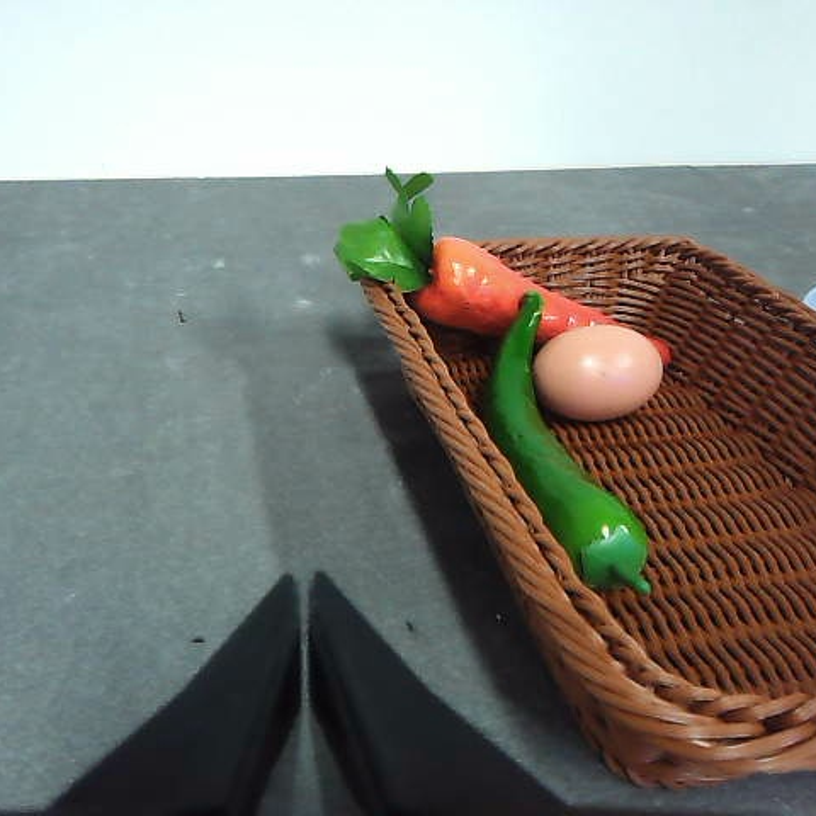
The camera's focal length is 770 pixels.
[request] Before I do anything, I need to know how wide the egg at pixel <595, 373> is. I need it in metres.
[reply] ~0.057 m
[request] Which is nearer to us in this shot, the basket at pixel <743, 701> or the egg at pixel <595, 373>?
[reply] the basket
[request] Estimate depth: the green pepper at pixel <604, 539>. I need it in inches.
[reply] ~9.9 in
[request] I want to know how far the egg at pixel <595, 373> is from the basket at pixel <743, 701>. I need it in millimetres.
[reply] ~190 mm
